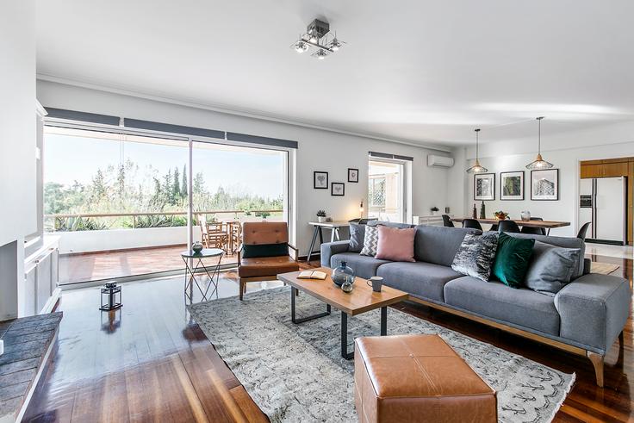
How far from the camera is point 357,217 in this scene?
21.7 ft

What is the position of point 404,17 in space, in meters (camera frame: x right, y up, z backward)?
(0.68, 1.50, -2.44)

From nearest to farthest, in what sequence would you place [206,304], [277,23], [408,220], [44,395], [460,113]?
1. [44,395]
2. [277,23]
3. [206,304]
4. [460,113]
5. [408,220]

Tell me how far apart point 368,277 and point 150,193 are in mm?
3700

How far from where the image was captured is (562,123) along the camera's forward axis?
18.8 ft

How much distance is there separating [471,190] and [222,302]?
7.19m

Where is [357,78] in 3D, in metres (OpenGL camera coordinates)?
(0.48, 1.54, -3.67)

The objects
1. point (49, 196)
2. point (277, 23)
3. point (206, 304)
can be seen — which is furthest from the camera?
point (49, 196)

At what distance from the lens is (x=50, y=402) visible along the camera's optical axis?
1.78 m

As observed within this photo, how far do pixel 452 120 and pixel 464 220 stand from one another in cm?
178

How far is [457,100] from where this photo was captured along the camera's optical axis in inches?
175

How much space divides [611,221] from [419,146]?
4863 millimetres

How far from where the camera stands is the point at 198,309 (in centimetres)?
319

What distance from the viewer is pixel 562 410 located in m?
1.70

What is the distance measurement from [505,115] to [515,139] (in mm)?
2459

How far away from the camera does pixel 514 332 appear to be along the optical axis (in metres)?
2.36

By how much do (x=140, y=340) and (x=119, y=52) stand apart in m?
2.67

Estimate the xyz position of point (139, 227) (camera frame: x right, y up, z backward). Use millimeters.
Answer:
(-3179, -294, -5664)

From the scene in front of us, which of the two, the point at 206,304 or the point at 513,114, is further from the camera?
the point at 513,114

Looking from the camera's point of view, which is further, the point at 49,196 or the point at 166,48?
the point at 49,196

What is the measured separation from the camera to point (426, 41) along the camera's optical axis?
9.22 feet

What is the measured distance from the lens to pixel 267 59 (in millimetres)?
3211

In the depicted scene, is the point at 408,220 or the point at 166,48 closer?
the point at 166,48
